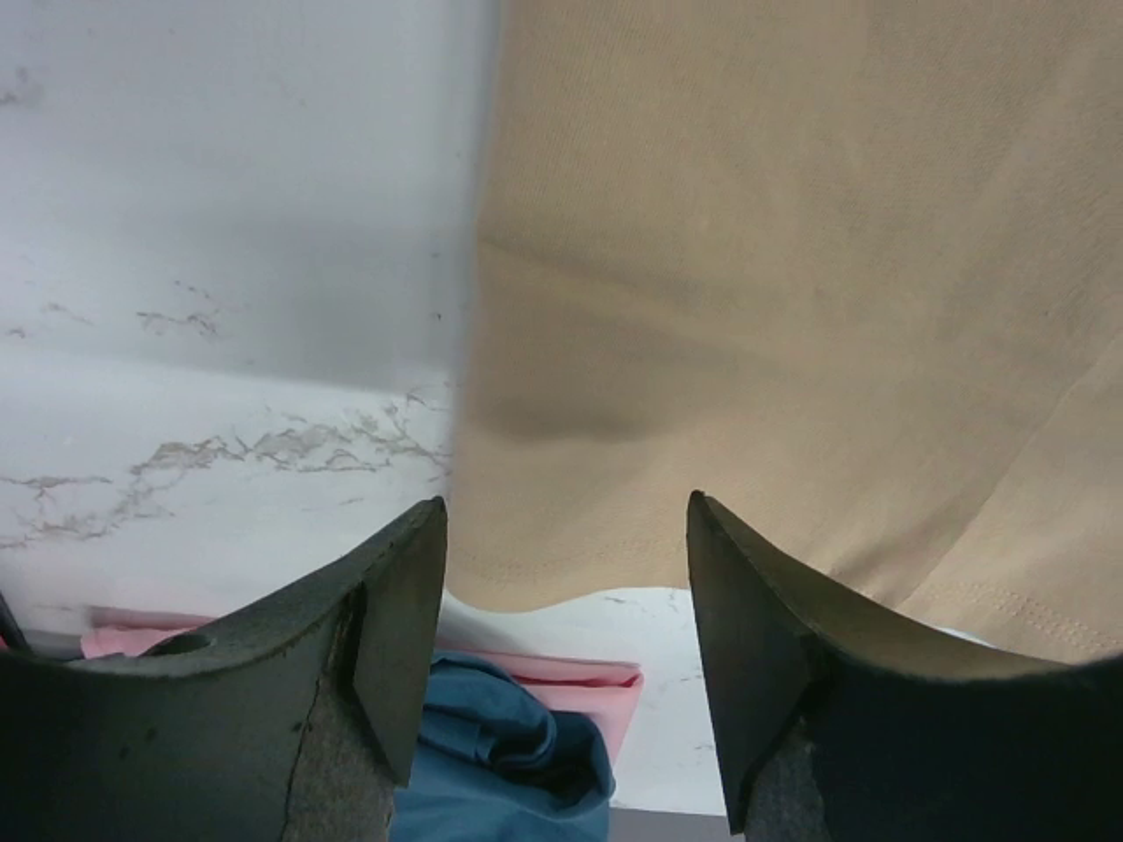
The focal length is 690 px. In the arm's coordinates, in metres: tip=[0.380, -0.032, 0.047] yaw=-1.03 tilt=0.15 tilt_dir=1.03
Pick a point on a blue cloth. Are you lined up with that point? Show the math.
Blue cloth: at (509, 770)
Going straight down, the gripper lands at: (575, 403)
Offset right in the picture ≈ -0.023 m
Offset up in the picture ≈ -0.152 m
Picture right, in the arm's axes = (cos(yaw), sin(yaw)) = (cos(-1.03), sin(-1.03)) = (0.515, -0.857)
Picture up, in the arm's axes = (-sin(yaw), cos(yaw)) = (0.857, 0.515)
Move = offset right * picture right + offset up * picture up = -0.023 * (0.515, -0.857) + (-0.152) * (0.857, 0.515) = (-0.142, -0.059) m
New position = tip + move = (0.380, -0.032) + (-0.142, -0.059) = (0.238, -0.091) m
Distance to move = sqrt((-0.142)^2 + (-0.059)^2) = 0.154 m
Lined up (within 0.02 m)? 0.154 >= 0.02, so no
